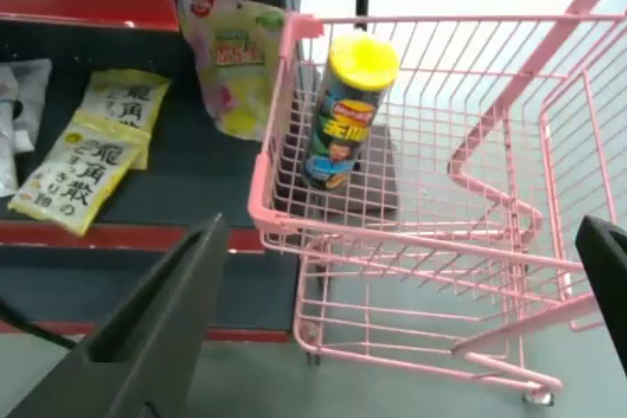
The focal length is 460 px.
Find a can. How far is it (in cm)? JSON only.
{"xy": [362, 60], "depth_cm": 43.5}
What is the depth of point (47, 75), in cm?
77.3
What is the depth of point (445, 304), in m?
1.200
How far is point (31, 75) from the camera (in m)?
0.752
